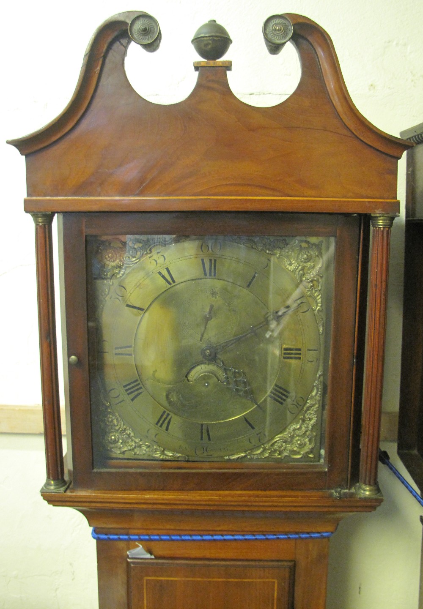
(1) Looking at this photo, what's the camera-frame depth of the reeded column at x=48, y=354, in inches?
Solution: 38.4 in or so.
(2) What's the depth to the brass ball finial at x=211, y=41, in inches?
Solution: 36.3 in, roughly.
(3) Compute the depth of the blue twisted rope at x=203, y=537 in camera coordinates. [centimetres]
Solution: The camera is 104.6 cm from the blue twisted rope at x=203, y=537.
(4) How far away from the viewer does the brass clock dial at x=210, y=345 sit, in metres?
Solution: Close to 0.991 m.
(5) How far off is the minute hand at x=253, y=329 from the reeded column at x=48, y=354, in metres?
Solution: Close to 0.273 m.
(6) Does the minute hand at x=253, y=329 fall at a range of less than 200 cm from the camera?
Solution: Yep
